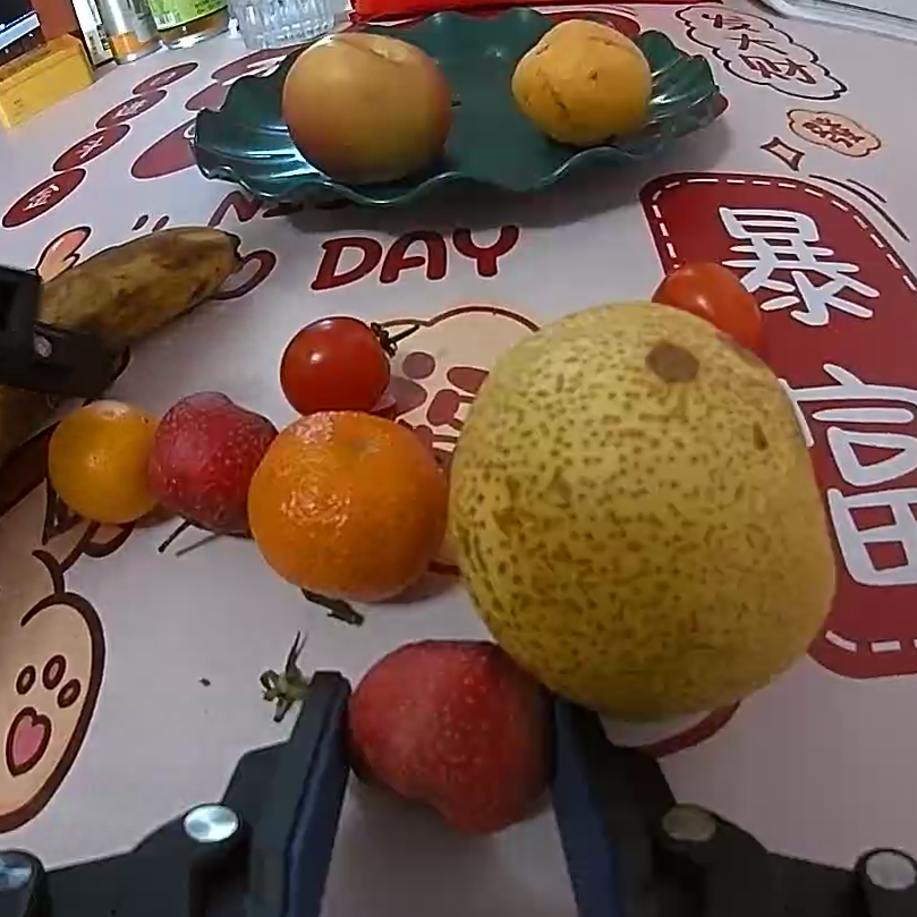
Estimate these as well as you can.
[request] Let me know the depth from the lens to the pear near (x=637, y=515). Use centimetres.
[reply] 7.7 cm
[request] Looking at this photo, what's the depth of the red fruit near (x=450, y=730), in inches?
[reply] 3.9 in
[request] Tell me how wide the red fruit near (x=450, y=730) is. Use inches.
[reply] 1.2 in
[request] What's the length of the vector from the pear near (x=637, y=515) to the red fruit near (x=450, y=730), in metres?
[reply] 0.044 m
